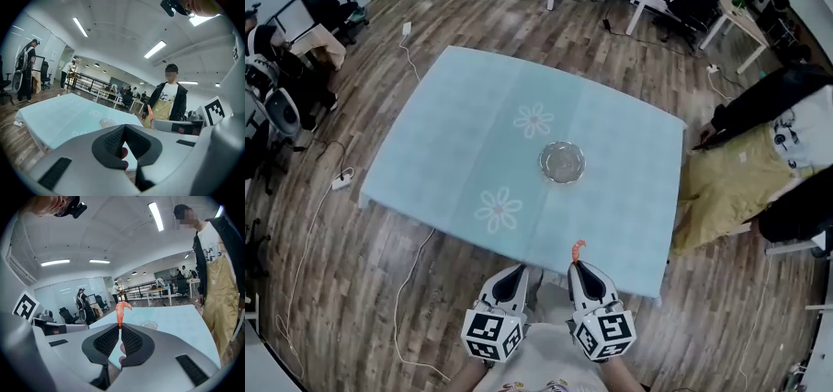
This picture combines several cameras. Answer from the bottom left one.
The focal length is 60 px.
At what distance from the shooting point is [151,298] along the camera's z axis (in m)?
2.976

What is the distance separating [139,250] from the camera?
8.551ft

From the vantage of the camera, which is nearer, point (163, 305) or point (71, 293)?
point (163, 305)

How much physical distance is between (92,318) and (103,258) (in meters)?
3.421

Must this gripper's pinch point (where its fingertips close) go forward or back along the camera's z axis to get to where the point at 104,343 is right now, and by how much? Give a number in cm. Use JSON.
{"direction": "back", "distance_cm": 4.0}

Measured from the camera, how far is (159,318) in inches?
19.49

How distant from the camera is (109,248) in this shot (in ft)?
8.505

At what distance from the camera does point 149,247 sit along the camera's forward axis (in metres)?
2.261

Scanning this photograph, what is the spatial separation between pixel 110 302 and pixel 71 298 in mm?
2550

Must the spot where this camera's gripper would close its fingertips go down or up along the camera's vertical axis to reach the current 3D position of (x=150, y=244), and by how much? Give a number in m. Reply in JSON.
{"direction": "up", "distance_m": 2.471}

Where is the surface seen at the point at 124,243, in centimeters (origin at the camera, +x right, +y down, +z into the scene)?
(15.0, -264.6, 250.0)

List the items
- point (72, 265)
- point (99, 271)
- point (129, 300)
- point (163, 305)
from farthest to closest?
point (129, 300) > point (99, 271) > point (72, 265) > point (163, 305)

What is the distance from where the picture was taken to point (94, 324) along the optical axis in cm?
70.2

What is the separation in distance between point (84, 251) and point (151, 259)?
3.406 metres

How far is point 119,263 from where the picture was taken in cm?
365.5

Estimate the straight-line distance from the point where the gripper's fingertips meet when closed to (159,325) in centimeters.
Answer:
49.0

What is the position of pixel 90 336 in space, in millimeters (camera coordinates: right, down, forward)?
(-42, 56, 60)

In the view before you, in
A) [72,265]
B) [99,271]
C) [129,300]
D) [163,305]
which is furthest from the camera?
[129,300]

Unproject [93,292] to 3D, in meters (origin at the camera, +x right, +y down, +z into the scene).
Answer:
(-1.702, -0.081, 3.200)

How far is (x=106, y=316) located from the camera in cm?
89.1

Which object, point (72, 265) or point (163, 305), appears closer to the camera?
point (163, 305)

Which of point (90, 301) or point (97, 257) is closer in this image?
point (90, 301)

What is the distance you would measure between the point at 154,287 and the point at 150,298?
1029 millimetres

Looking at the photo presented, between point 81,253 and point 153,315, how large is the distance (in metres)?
3.724

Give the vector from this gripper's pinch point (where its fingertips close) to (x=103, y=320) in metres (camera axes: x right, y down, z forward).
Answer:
(-0.268, 0.333, 0.668)

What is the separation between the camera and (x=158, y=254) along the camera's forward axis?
2158mm

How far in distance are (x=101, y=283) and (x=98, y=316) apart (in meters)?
2.038
